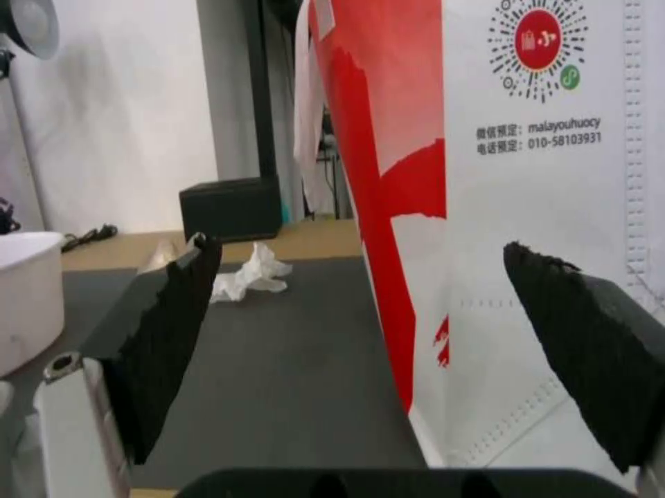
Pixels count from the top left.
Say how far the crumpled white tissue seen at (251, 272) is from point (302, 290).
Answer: around 3.3 inches
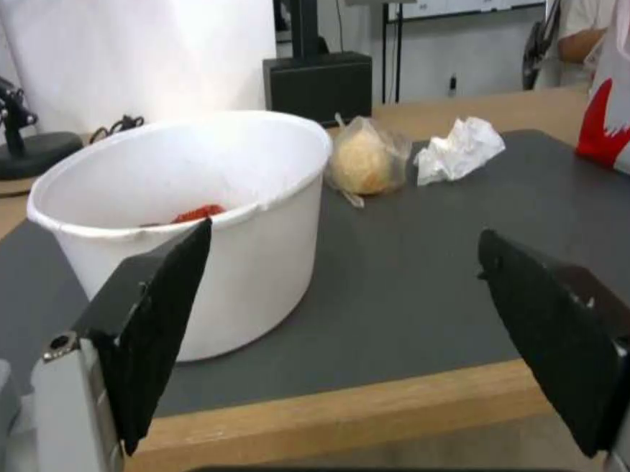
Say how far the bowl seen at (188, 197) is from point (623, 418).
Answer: around 15.0 inches
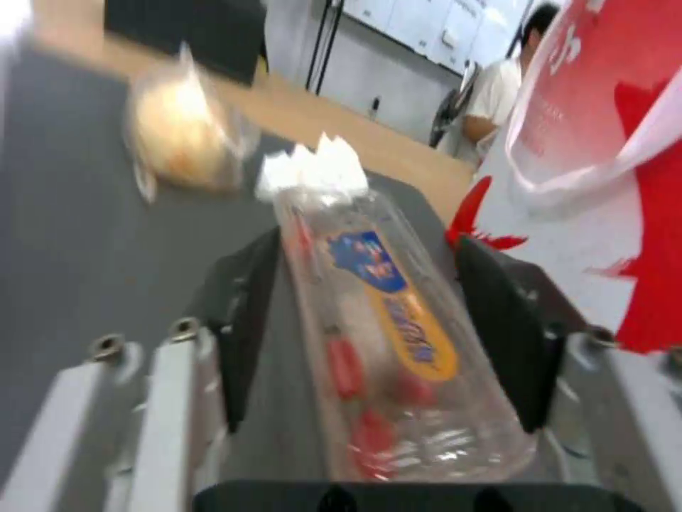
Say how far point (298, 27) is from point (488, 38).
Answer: around 65.9 inches
